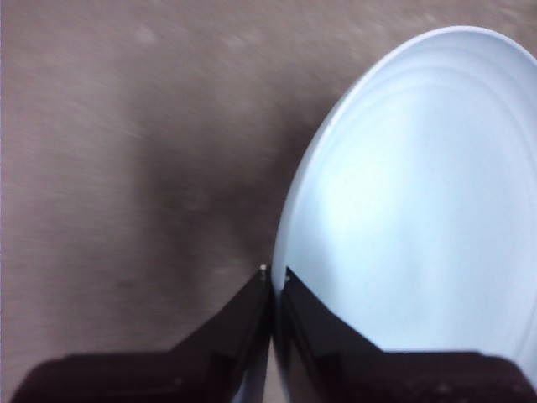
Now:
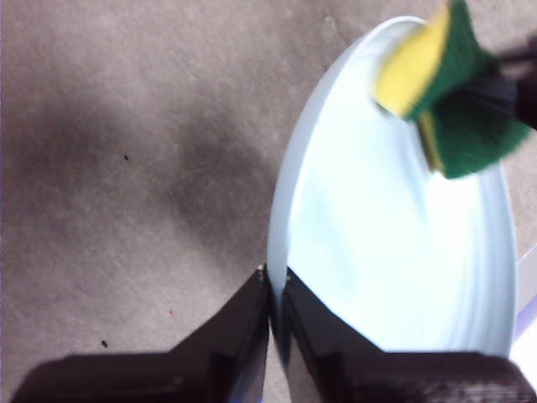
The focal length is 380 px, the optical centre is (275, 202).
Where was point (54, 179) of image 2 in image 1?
hidden
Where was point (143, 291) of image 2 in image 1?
hidden
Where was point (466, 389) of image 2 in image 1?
on the gripper
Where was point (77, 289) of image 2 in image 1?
hidden
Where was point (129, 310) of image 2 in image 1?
hidden
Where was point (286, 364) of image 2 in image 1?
on the gripper
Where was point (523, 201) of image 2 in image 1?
out of view
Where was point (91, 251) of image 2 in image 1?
hidden
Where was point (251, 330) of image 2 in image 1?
on the gripper
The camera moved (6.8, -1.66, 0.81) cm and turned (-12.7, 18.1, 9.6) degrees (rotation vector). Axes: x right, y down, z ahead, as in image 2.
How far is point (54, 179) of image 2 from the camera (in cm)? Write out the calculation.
Match in image 1: hidden, so can't triangulate
Depth ≈ 24.4 cm
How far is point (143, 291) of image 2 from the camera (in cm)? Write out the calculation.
Match in image 1: hidden, so can't triangulate
Depth ≈ 25.2 cm
